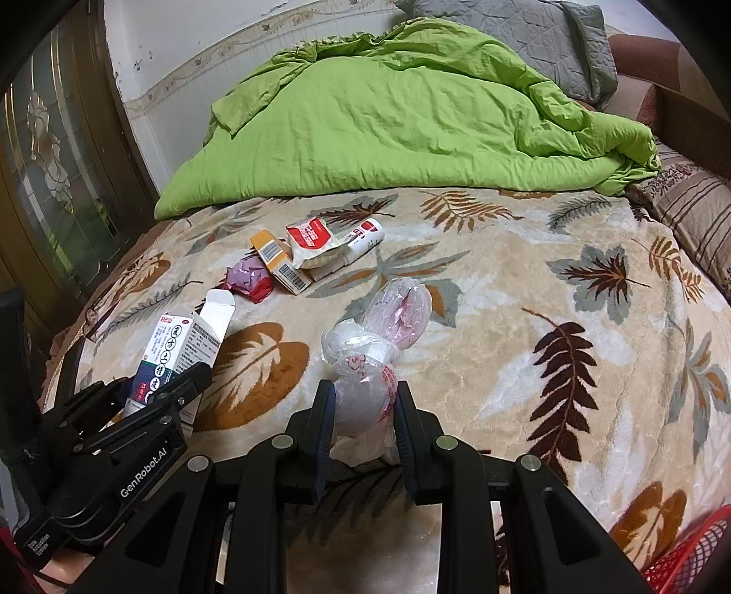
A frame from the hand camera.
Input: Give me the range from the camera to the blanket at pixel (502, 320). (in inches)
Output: 8.6
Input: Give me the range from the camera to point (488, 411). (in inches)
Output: 6.5
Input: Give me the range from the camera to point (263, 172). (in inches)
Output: 20.1
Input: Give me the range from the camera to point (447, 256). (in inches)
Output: 11.6
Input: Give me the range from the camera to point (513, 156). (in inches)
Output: 16.8
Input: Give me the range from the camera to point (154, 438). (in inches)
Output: 3.4
